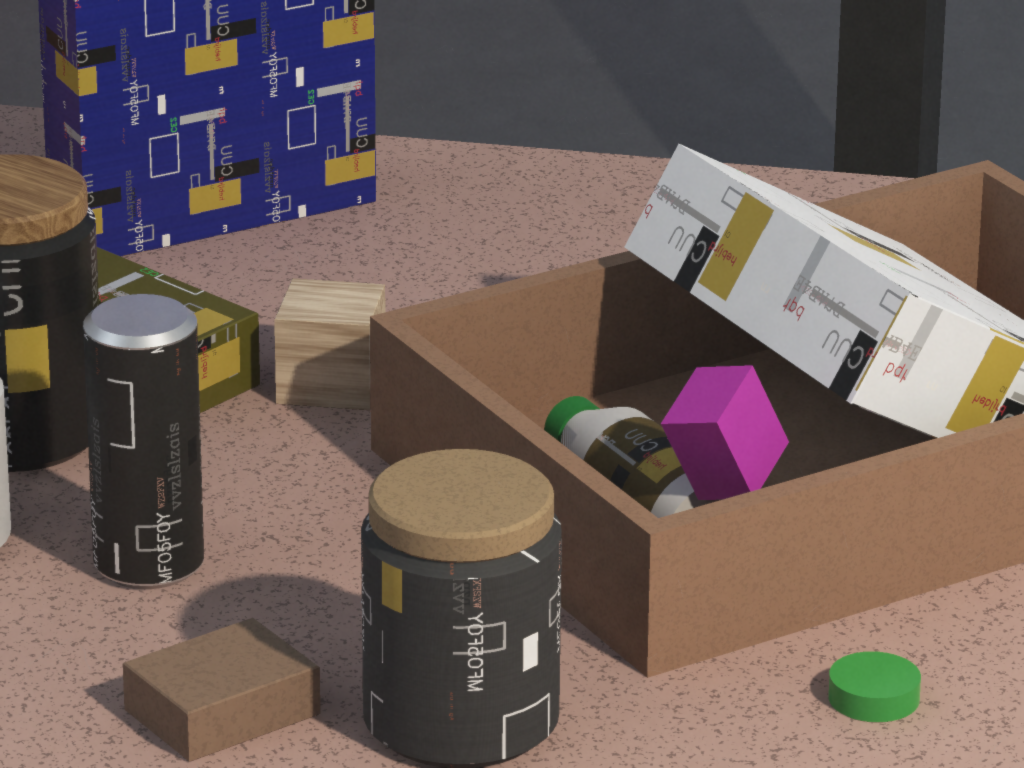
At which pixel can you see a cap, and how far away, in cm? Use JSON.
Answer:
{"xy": [874, 686], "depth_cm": 197.0}

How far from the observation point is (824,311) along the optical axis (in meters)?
2.08

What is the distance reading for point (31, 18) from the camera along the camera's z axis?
4584 millimetres

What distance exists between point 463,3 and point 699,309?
2.40 meters

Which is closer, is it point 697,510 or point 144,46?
point 697,510

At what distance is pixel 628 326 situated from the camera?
2.24 metres

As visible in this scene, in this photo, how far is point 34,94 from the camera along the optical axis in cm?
440.3

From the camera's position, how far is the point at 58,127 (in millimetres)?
2384

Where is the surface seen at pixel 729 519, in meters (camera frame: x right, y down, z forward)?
(0.099, 0.062, 1.988)

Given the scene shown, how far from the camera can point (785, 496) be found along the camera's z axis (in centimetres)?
200.0

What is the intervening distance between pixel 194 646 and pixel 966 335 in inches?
15.64

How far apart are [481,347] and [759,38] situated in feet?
7.84

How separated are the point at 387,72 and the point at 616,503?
2.50 meters

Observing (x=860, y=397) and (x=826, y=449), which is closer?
(x=860, y=397)

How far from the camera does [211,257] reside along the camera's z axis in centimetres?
240.1

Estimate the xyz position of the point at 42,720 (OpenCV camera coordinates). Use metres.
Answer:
(-0.212, 0.152, 1.964)

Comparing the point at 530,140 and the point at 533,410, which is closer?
the point at 533,410

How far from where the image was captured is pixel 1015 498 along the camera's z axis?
6.820 ft
